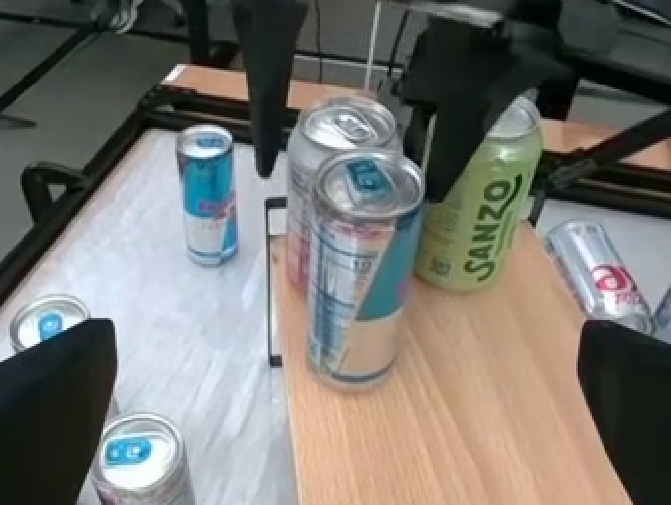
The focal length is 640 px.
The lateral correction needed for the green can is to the right.
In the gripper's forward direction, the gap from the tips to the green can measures 10in.
